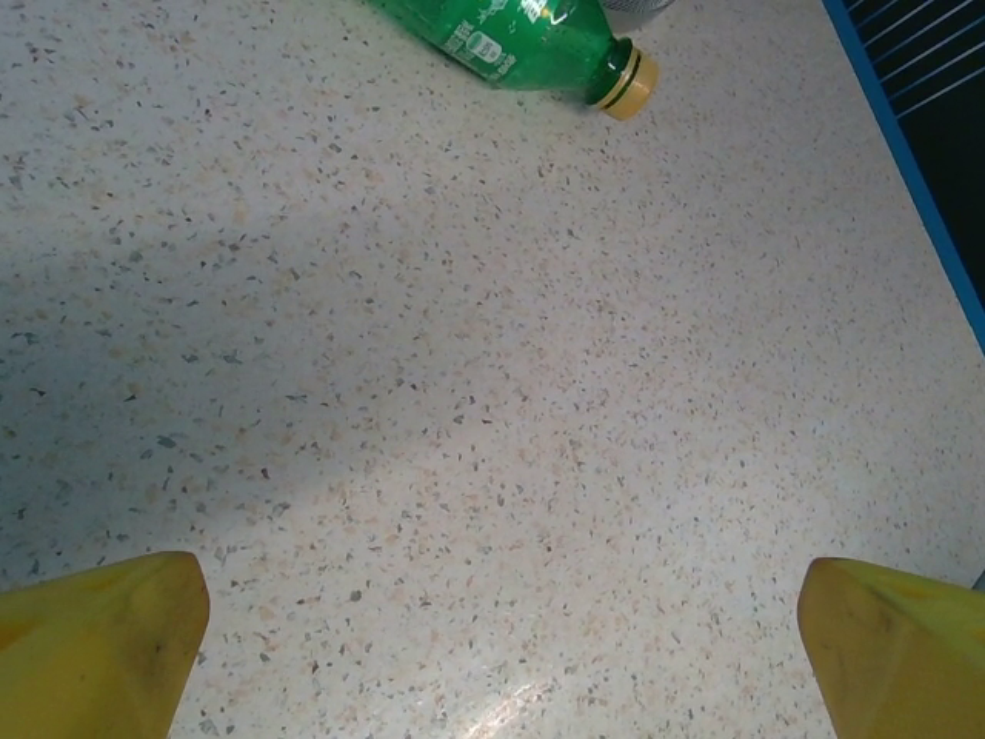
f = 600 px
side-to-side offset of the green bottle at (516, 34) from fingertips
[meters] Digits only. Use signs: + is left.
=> -0.004
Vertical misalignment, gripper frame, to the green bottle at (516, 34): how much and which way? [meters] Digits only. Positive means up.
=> 0.083
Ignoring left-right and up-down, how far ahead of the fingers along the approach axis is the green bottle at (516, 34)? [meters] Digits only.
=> 0.203
